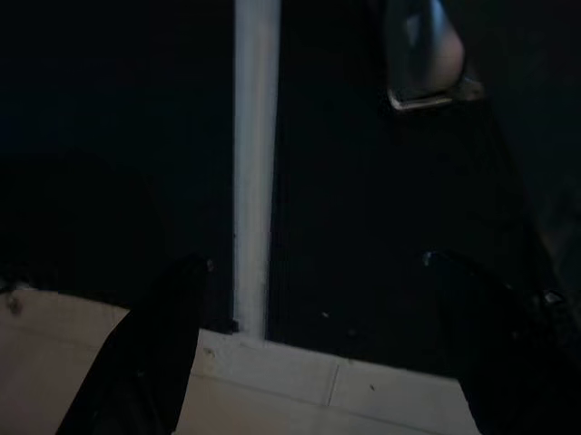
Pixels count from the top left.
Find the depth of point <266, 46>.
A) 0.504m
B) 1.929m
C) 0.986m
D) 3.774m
A)
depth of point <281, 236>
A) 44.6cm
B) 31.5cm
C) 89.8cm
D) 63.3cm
D)
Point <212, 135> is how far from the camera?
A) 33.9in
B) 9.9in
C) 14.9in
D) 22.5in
D)
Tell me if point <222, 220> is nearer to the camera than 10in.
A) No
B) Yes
A)
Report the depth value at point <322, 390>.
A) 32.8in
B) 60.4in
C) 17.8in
A)
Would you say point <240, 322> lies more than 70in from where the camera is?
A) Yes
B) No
B)
